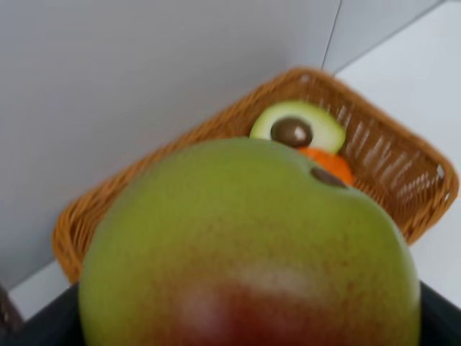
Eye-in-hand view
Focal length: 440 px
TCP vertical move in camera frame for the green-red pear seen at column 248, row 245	up
